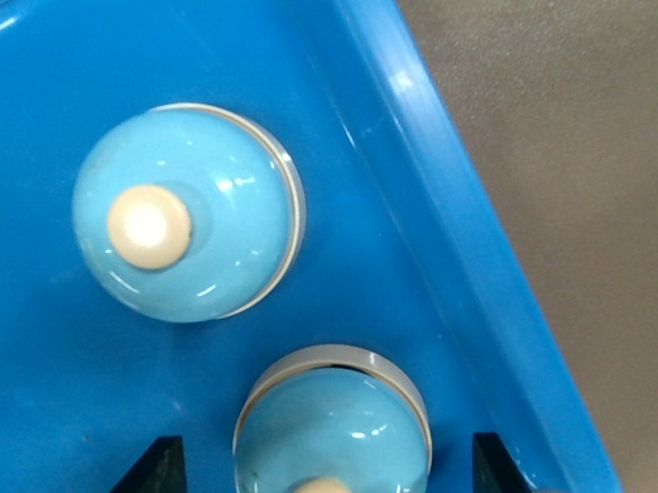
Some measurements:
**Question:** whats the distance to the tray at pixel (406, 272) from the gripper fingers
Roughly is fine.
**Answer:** 6 cm

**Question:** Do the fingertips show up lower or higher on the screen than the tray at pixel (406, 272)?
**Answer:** lower

